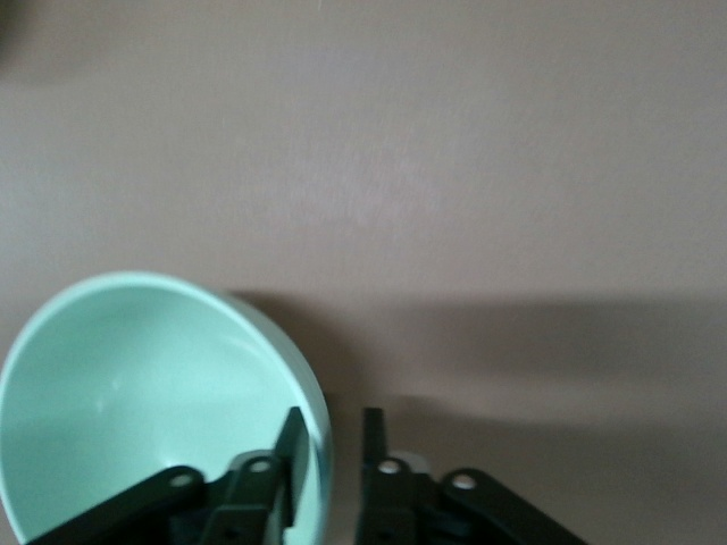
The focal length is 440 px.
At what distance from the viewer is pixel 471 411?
18.5cm

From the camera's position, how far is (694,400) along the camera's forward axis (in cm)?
16.7

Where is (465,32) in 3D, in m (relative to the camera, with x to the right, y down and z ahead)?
(0.040, -0.098, 0.177)

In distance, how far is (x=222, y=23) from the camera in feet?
0.654

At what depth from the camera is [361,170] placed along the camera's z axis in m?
0.189

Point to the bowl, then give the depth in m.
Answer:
[138, 387], 0.208 m

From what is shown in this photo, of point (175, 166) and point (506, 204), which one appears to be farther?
point (175, 166)

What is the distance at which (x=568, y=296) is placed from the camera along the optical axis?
174 millimetres

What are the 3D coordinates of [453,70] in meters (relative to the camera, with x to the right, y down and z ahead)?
(0.036, -0.083, 0.179)

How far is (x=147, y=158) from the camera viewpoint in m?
0.211

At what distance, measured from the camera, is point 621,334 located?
0.171 meters

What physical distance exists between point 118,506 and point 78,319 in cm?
10.6

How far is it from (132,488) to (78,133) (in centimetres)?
18.9

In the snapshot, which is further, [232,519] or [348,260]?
[348,260]

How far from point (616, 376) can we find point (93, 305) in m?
0.211

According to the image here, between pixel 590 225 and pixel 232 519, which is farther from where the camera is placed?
pixel 590 225

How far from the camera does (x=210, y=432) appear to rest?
0.206 m

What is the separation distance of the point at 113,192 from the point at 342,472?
17.5cm
